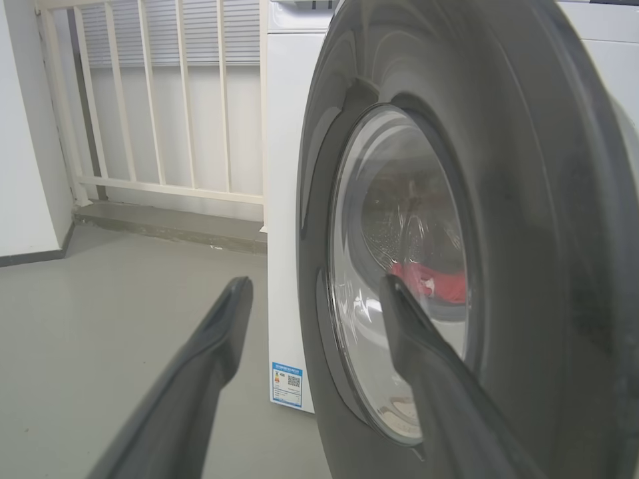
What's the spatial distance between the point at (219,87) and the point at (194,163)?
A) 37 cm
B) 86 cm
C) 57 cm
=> A)
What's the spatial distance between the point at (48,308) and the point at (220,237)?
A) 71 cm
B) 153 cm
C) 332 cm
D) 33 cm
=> A)
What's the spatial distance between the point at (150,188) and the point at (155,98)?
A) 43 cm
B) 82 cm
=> A)
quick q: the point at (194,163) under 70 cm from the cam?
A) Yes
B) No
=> B)
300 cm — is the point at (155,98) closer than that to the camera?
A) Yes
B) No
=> A)
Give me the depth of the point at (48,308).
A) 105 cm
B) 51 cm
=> A)
